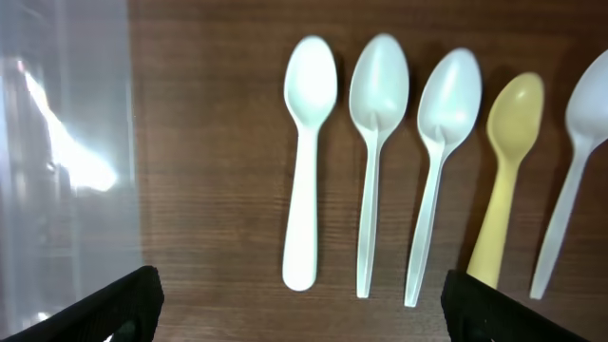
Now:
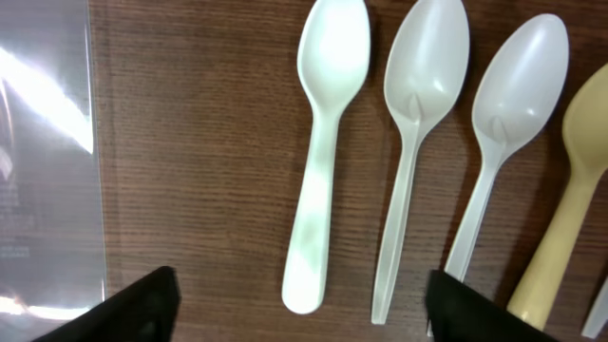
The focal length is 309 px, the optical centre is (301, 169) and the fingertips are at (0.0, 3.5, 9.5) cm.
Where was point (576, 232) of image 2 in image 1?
[508, 210]
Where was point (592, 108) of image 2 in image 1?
[505, 114]
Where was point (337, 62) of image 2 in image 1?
[313, 91]
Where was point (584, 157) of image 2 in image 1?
[505, 151]
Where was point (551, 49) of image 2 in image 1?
[466, 73]
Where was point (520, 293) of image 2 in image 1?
[473, 263]
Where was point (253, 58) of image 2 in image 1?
[250, 93]
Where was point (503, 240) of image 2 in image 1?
[456, 222]
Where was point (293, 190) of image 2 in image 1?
[287, 192]
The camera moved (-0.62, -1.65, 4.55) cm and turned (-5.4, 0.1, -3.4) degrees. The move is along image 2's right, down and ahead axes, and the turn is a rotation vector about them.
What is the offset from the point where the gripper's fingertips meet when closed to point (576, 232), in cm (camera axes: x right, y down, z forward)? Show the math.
In image 1: (508, 210)
Lens distortion: small
Corrected for the turn = (508, 210) rotated by (5.4, -0.1, 3.4) degrees = (503, 193)
Parallax in x = 503 - 576 = -73 px
Pixels from centre = 503 - 301 = 202 px
Depth = (focal length × move right - pixels from centre × move ahead) / parallax = (309 × (-0.62) - 202 × 4.55) / (-73) = (-191.58 - 919.1) / (-73) = -1110.68 / (-73) = 15.2 cm
Right of the camera ≈ 13.7 cm
Down from the camera ≈ 3.1 cm
Offset = (right, down, depth) - fingertips = (13.7, 3.1, 15.2) - (0.0, 3.5, 9.5) = (13.7, -0.4, 5.7) cm
Would the fingertips close on that exact spot? no
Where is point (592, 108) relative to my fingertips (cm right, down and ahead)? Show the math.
In image 1: (505, 114)
Lens distortion: small
Corrected for the turn = (505, 114) rotated by (5.4, -0.1, 3.4) degrees = (512, 96)
Parallax in x = 512 - 592 = -80 px
Pixels from centre = 512 - 301 = 211 px
Depth = (focal length × move right - pixels from centre × move ahead) / parallax = (309 × (-0.62) - 211 × 4.55) / (-80) = (-191.58 - 960.05) / (-80) = -1151.63 / (-80) = 14.4 cm
Right of the camera ≈ 13.7 cm
Down from the camera ≈ -2.9 cm
Offset = (right, down, depth) - fingertips = (13.7, -2.9, 14.4) - (0.0, 3.5, 9.5) = (13.7, -6.4, 4.9) cm
Would the fingertips close on that exact spot? no
